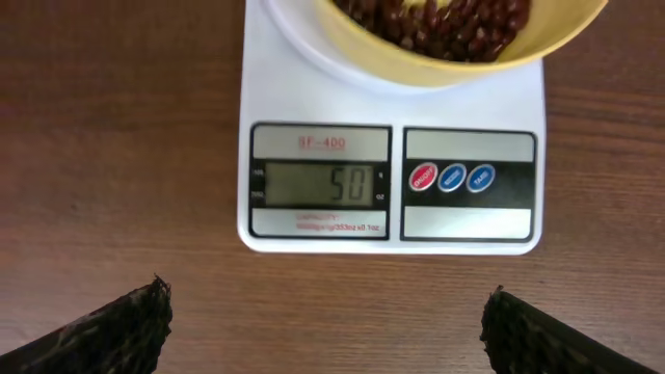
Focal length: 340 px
(1) Is the bowl at pixel (417, 69) further away from the camera than the scale at pixel (390, 224)? Reply YES or NO.
Solution: NO
(2) Between the bowl at pixel (417, 69) and the spot at pixel (142, 211), how far is it, in centimetres? Digits only.
Solution: 15
(3) What is the depth value of the spot at pixel (23, 224), in centimetres? Digits only.
Solution: 17
(4) what is distance between the spot at pixel (158, 226) and the scale at pixel (390, 224)
[centimetres] Digits only.
Solution: 12
(5) Please give distance of the spot at pixel (446, 155) from the spot at pixel (386, 192). [centimetres] Digits only.
Solution: 4
(6) Tell me the distance from the viewpoint to the spot at pixel (142, 211). [centimetres] Digits only.
Solution: 18
(7) Guess how far the spot at pixel (158, 226) is from the lens. [centimetres] Digits only.
Solution: 18
(8) Depth of the spot at pixel (22, 295) from the viewer, in centimetres? Digits only.
Solution: 17
